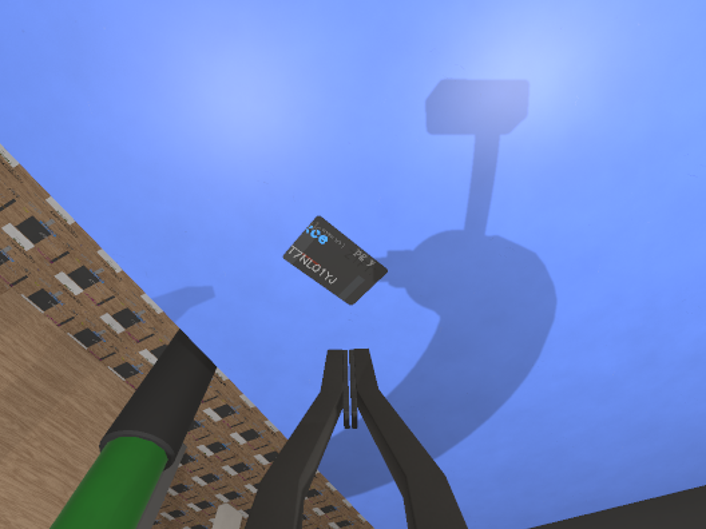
the card @ 334,261 camera range = 27.8 cm
the point at 662,488 camera range = 50.0 cm
the point at 76,295 camera range = 129.4 cm
the point at 523,263 camera range = 29.2 cm
the point at 526,494 camera range = 49.2 cm
the point at 297,334 camera range = 31.8 cm
